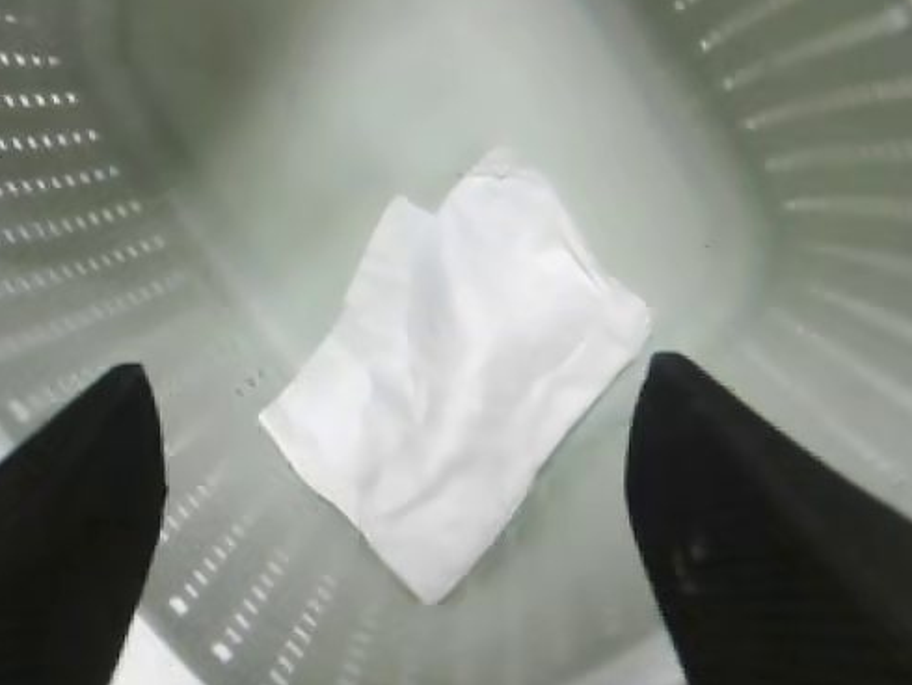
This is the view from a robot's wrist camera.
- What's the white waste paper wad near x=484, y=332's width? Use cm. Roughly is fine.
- 8 cm, roughly.
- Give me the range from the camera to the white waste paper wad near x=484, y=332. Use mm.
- Roughly 283 mm from the viewpoint.
